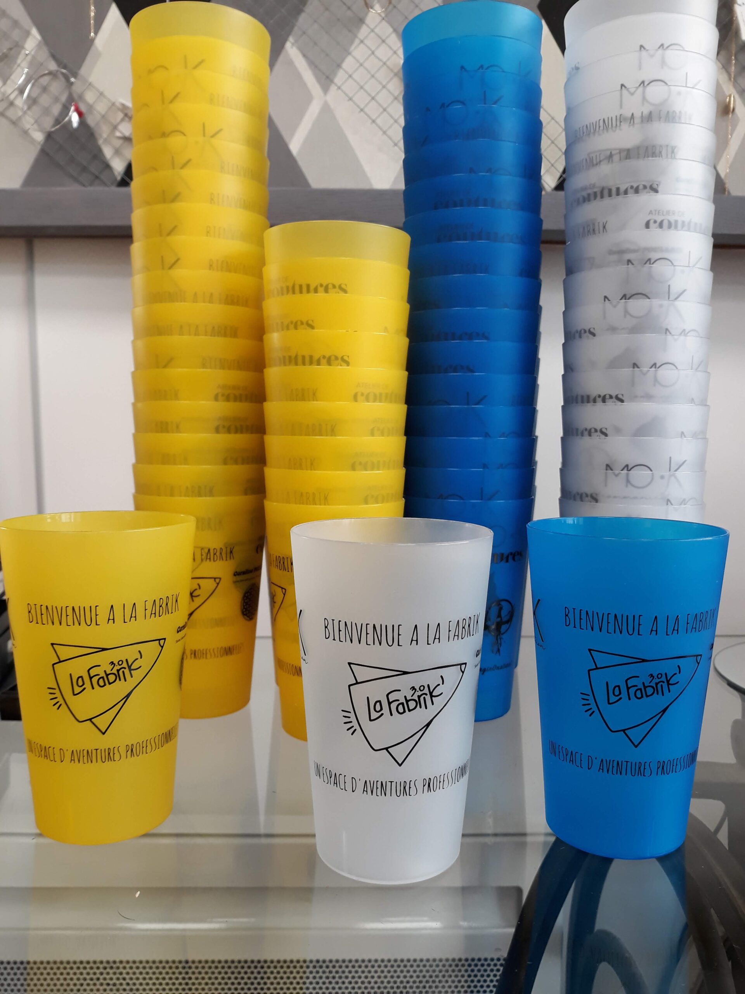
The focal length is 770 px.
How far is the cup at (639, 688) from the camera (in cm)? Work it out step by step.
Edges: (627, 518), (627, 860)
Actual size ≈ 13.7 cm
Apparent size = 860 − 518 = 342 px
Distance = focal length × actual size ÷ apparent size = 770 × 13.7 ÷ 342 = 30.8 cm
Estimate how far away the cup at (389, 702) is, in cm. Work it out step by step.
Edges: (389, 519), (389, 885)
Actual size ≈ 13.8 cm
Apparent size = 885 − 519 = 366 px
Distance = focal length × actual size ÷ apparent size = 770 × 13.8 ÷ 366 = 29.0 cm
